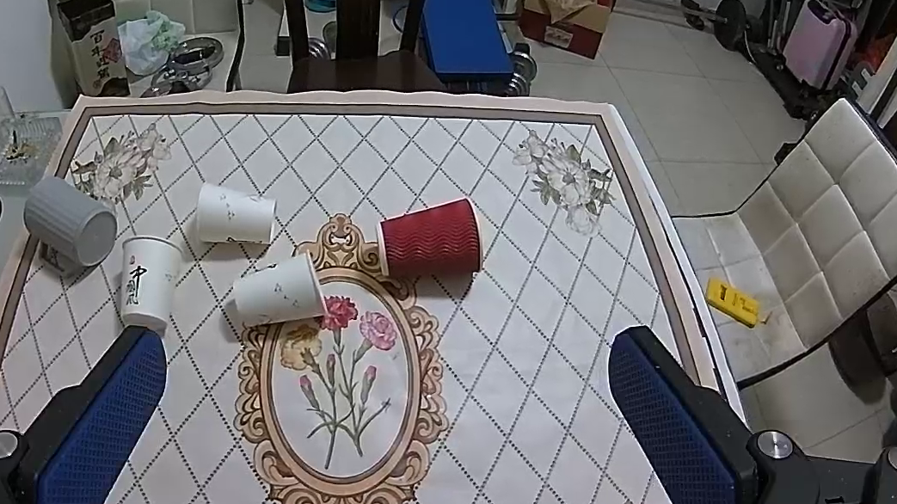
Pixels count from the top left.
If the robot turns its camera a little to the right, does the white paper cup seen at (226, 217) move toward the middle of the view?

no

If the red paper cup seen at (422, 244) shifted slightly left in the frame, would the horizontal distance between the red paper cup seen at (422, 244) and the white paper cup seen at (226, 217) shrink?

yes

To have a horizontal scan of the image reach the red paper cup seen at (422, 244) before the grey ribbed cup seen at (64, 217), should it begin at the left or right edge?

right

